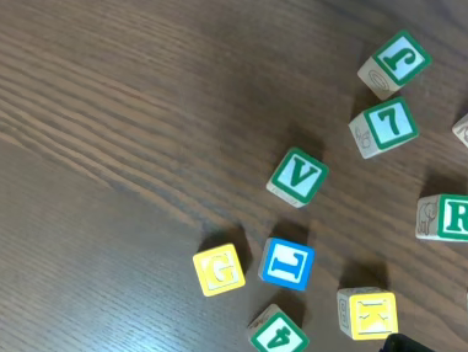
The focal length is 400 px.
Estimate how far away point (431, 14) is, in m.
0.300
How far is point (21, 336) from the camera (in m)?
0.317
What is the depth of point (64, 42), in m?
0.326
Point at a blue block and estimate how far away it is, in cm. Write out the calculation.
Position in the image: (286, 261)
Edges: (263, 258), (309, 270)
Size in pixels = √((309 − 263)² + (270 − 258)²) = 48 px
True size ≈ 3.2 cm
Distance from the camera = focal length × true size / size in pixels = 400 × 3.2 / 48 = 26.7 cm
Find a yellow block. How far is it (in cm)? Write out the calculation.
Position in the image: (216, 261)
Edges: (197, 276), (240, 263)
Size in pixels = √((240 − 197)² + (276 − 263)²) = 45 px
True size ≈ 3.0 cm
Distance from the camera = focal length × true size / size in pixels = 400 × 3.0 / 45 = 26.7 cm
